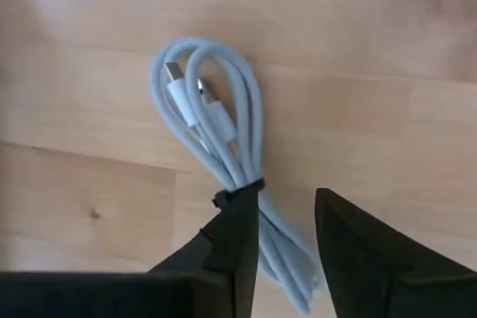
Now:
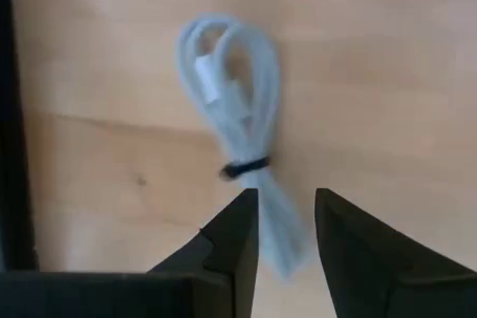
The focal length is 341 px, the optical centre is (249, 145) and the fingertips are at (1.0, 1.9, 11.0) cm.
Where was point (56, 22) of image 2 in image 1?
[9, 45]
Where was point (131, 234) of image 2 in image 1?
[83, 269]
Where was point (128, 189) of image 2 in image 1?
[80, 222]
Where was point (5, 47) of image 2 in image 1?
out of view
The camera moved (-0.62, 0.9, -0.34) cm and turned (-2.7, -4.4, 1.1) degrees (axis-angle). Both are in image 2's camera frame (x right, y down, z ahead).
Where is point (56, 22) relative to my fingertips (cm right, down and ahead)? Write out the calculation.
Match in image 1: (9, 45)
Lens distortion: small
Corrected for the turn = (9, 45) rotated by (2.7, 4.4, -1.1) degrees = (41, 37)
Shift in x = 41 − 56 = -15 px
Pixels from centre = 41 − 249 = -208 px
Depth = (focal length × move right − pixels from centre × move ahead) / shift = (341 × (-0.62) − (-208) × (-0.34)) / (-15) = (-211.42 − 70.72) / (-15) = -282.14 / (-15) = 18.8 cm
Right of the camera ≈ -10.8 cm
Down from the camera ≈ -6.8 cm
Offset = (right, down, depth) − fingertips = (-10.8, -6.8, 18.8) − (1.0, 1.9, 11.0) = (-11.8, -8.7, 7.8) cm
Between the fingers? no
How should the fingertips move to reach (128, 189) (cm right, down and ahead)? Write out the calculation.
Match in image 1: (80, 222)
Lens distortion: small
Corrected for the turn = (80, 222) rotated by (2.7, 4.4, -1.1) degrees = (114, 206)
Shift in y = 206 − 189 = 17 px
Pixels from centre = 206 − 145 = 61 px
Depth = (focal length × move down − pixels from centre × move ahead) / shift = (341 × 0.9 − 61 × (-0.34)) / 17 = (306.9 − (-20.74)) / 17 = 327.64 / 17 = 19.3 cm
Right of the camera = (x − centre x) × depth / focal length = (128 − 249) × 19.3 / 341 = -6.8 cm
Down from the camera = (y − centre y) × depth / focal length = (189 − 145) × 19.3 / 341 = 2.5 cm
Offset = (right, down, depth) − fingertips = (-6.8, 2.5, 19.3) − (1.0, 1.9, 11.0) = (-7.8, 0.6, 8.3) cm
Between the fingers? no
